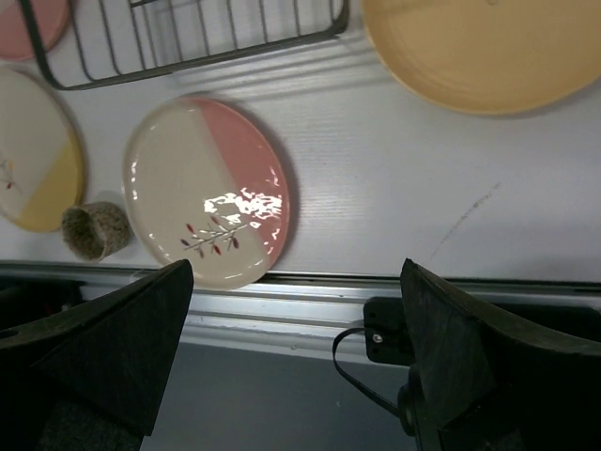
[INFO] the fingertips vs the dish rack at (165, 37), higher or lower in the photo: lower
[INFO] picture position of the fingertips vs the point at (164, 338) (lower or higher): higher
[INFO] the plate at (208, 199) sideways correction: left by 4.1 inches
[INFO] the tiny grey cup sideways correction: left by 11.0 inches
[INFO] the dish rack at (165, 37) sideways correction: left by 5.5 inches
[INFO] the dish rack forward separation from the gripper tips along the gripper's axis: 11.6 inches
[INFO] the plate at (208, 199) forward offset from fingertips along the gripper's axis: 7.6 inches
